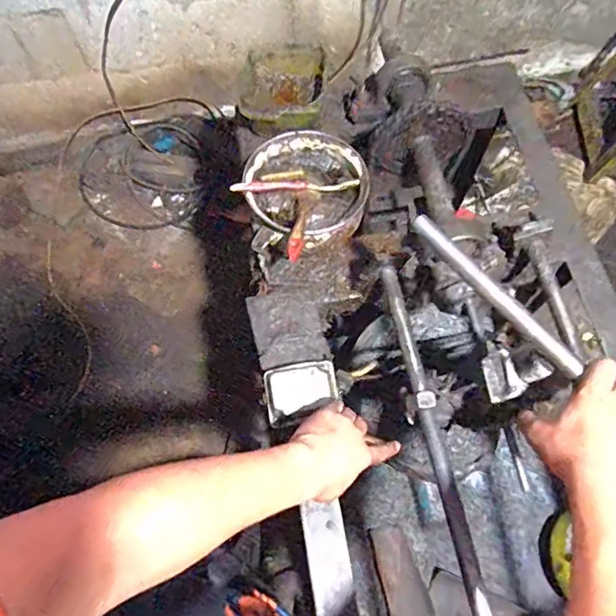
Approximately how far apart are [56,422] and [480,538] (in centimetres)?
104.6

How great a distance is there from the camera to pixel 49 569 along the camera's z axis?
0.928ft

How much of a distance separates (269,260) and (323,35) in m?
1.009

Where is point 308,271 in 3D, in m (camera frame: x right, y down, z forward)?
(0.000, -0.054, 0.765)

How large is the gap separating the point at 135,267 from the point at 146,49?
0.623 metres

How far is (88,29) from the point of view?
1.339 meters

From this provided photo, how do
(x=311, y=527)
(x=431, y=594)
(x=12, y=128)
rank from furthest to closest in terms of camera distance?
(x=12, y=128), (x=431, y=594), (x=311, y=527)

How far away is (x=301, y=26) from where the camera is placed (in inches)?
56.43

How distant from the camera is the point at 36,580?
0.908ft

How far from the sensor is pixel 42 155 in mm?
1636

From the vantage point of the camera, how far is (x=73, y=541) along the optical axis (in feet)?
0.967

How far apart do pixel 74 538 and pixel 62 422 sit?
1.157 meters

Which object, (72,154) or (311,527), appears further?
(72,154)

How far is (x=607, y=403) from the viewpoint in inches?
17.70

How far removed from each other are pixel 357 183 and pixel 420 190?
0.317ft

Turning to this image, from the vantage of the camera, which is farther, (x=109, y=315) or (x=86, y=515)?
(x=109, y=315)

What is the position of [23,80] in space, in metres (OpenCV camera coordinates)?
(-0.796, -0.638, 1.427)

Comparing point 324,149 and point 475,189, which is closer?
point 324,149

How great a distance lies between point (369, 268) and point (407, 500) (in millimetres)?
543

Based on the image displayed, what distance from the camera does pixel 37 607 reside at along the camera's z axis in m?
0.270

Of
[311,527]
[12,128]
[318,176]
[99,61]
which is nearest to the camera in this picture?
[311,527]

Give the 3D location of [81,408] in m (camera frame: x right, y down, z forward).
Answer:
(-0.602, 0.266, 1.357)

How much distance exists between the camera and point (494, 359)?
1.860ft
